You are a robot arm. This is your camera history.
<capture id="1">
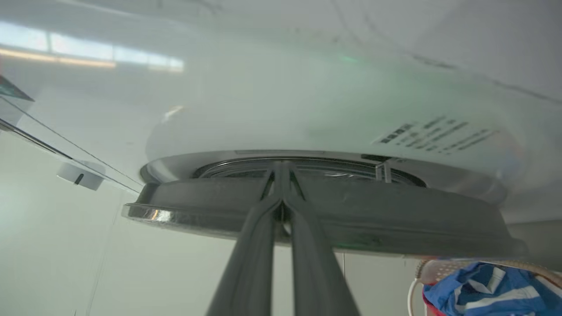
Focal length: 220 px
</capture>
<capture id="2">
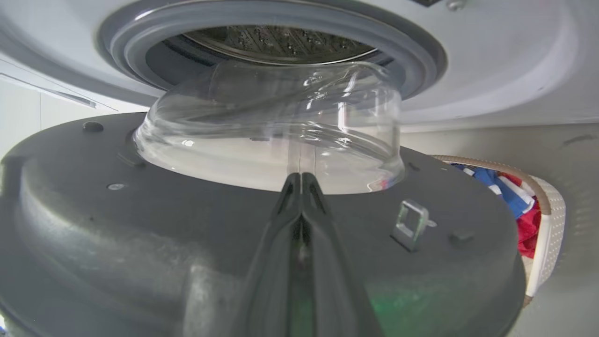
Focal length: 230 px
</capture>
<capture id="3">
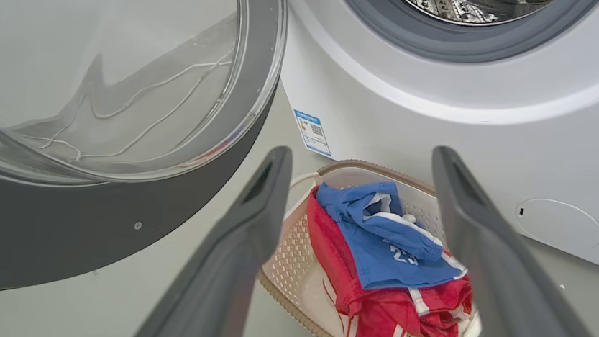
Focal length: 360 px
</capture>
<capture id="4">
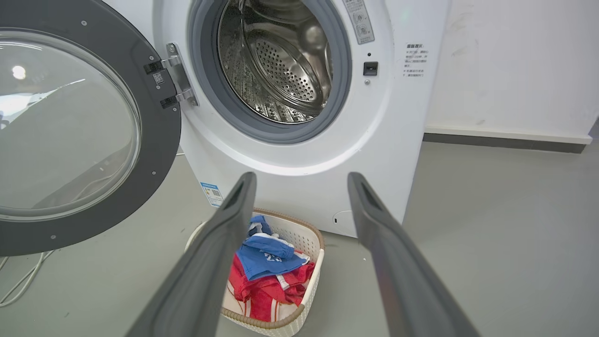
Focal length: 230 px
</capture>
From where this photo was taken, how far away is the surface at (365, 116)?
43.5 centimetres

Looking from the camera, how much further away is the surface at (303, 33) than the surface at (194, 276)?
67.4 centimetres

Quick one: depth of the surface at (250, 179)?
10.3 centimetres

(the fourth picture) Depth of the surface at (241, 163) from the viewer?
61.2 centimetres

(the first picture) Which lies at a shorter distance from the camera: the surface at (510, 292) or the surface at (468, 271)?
the surface at (510, 292)

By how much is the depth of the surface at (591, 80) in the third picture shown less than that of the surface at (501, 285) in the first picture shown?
4.8 centimetres

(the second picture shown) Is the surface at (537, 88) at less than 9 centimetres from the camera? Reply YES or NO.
NO

